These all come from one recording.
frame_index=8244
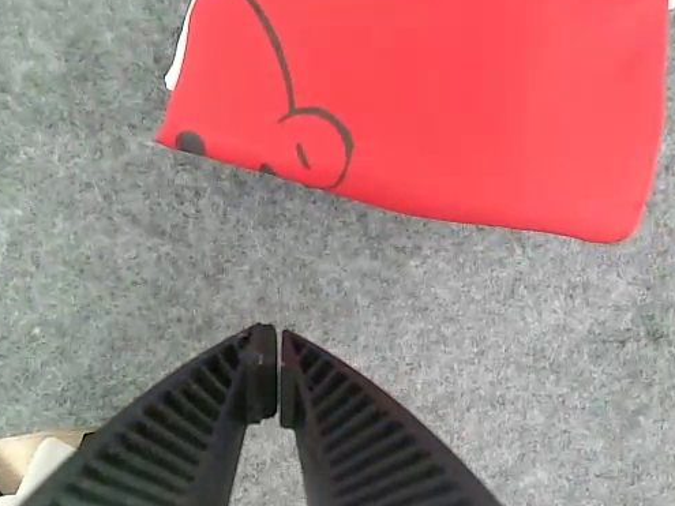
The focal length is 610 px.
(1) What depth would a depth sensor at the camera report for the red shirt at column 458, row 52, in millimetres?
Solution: 182 millimeters
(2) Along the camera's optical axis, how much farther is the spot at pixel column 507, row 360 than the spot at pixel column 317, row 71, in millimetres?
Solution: 115 millimeters
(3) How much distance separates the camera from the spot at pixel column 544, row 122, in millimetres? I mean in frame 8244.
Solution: 183 millimeters
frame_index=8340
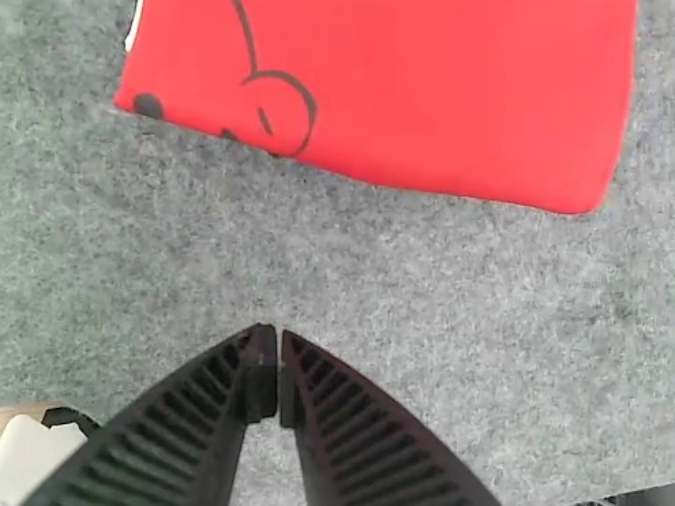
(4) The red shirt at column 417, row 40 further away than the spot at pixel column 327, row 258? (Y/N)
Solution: N
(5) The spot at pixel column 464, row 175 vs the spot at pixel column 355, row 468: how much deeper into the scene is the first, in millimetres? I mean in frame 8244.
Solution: 89 millimeters
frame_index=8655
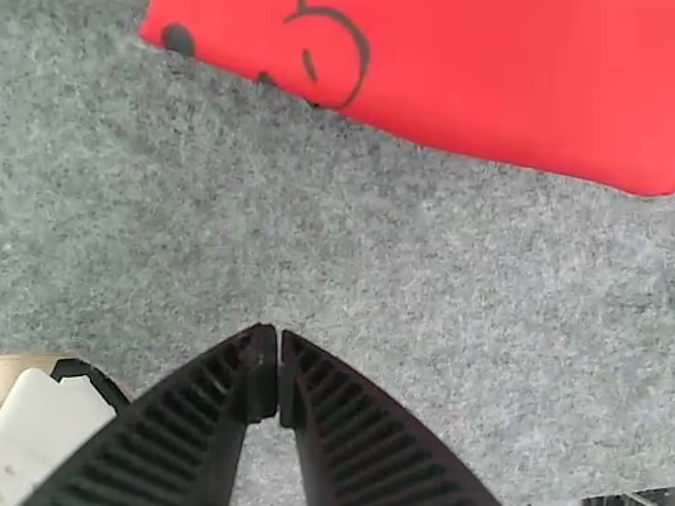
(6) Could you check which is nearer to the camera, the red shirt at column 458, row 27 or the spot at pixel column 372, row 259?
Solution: the red shirt at column 458, row 27
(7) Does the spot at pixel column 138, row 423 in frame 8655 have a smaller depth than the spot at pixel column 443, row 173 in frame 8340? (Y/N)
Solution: Y
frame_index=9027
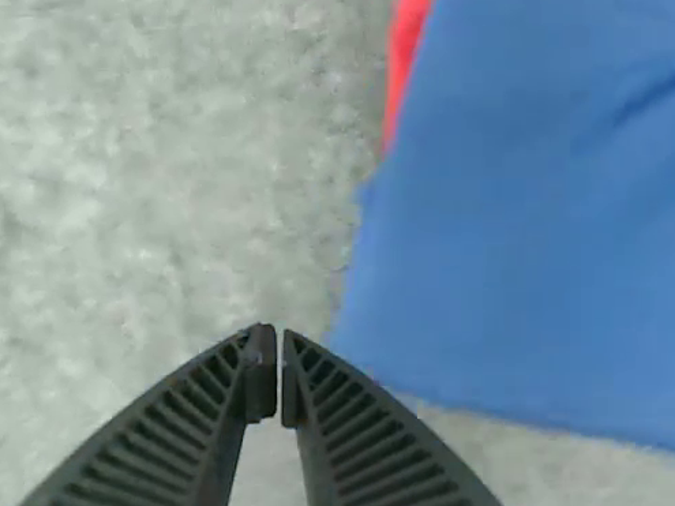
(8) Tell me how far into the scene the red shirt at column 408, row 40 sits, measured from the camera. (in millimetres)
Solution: 234 millimeters
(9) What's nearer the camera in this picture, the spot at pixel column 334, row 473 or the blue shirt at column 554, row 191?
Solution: the spot at pixel column 334, row 473
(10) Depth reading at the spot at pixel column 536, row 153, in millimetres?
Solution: 215 millimeters
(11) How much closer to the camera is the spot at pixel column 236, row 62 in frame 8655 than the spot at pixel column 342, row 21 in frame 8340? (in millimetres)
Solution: 23 millimeters
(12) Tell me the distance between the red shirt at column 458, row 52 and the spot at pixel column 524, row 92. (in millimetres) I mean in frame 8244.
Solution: 23 millimeters
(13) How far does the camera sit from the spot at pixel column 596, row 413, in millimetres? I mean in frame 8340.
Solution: 317 millimeters
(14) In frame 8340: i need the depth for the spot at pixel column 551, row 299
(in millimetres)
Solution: 298 millimeters
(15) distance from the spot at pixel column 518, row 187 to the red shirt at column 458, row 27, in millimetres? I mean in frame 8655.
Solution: 116 millimeters
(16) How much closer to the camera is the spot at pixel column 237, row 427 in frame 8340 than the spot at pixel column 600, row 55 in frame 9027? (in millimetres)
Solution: 103 millimeters
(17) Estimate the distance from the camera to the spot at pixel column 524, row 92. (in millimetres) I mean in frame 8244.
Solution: 182 millimeters
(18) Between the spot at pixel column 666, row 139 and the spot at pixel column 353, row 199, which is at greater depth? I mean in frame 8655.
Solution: the spot at pixel column 353, row 199
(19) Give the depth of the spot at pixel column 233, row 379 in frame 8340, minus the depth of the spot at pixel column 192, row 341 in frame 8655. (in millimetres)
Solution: -129 millimeters
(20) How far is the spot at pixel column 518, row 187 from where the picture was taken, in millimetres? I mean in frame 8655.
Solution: 255 millimeters
